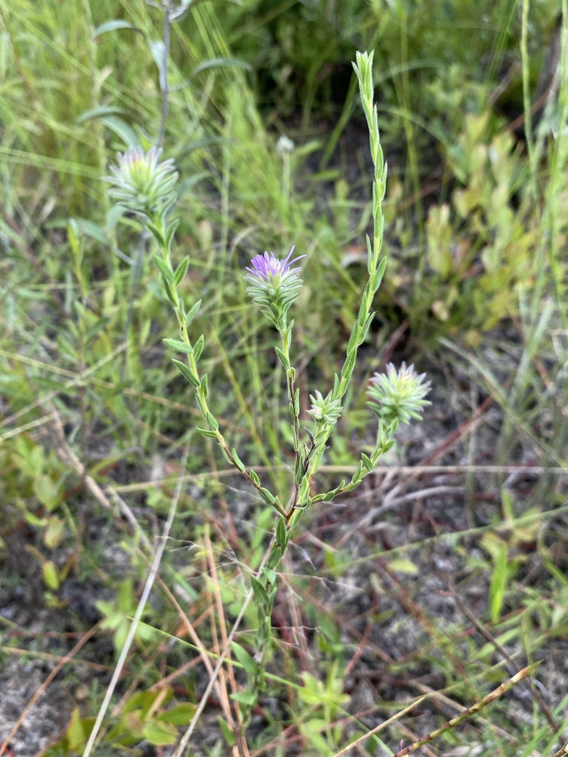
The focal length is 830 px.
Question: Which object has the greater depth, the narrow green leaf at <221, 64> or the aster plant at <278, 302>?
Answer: narrow green leaf

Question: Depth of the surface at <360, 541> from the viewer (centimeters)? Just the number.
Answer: 44.7

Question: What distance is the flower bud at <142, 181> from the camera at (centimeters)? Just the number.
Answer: 21.8

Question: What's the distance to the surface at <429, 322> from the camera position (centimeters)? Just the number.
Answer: 51.9

